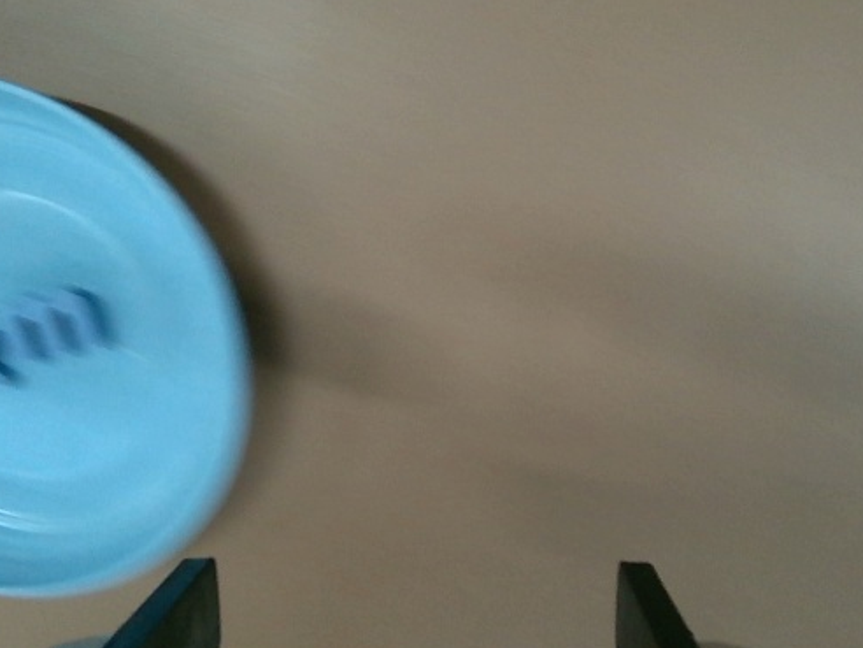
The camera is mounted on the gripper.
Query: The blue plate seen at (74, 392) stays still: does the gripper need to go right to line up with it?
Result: no
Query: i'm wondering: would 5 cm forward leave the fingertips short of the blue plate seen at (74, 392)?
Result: yes
